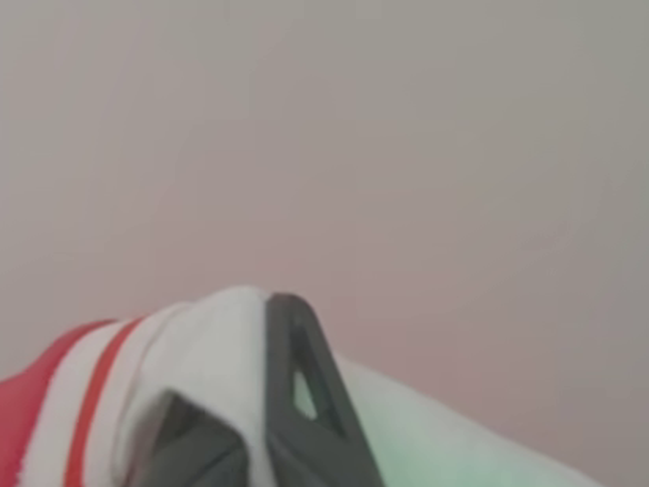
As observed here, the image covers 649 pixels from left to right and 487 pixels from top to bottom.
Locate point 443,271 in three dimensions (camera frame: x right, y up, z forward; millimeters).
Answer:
(50, -12, 346)

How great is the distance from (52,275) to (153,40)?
13.2 centimetres

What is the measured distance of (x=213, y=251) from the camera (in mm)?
357

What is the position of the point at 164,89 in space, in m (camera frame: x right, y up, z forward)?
(-0.069, 0.066, 0.325)

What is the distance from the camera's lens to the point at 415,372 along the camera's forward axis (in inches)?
14.58

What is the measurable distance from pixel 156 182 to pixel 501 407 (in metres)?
0.19

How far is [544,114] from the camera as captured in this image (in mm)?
310

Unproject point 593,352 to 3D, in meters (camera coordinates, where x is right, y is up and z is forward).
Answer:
(0.114, -0.046, 0.352)

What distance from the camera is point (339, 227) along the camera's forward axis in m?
0.34

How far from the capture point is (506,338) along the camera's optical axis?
1.167ft

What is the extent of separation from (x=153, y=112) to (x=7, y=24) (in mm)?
75

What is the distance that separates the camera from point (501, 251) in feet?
1.11

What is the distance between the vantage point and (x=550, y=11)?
0.29 metres

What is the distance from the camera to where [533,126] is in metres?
0.31

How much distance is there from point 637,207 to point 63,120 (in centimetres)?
24.4

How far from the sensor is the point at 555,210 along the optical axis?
0.33 meters

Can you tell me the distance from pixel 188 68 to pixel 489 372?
19.0 centimetres

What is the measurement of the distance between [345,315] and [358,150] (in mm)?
80
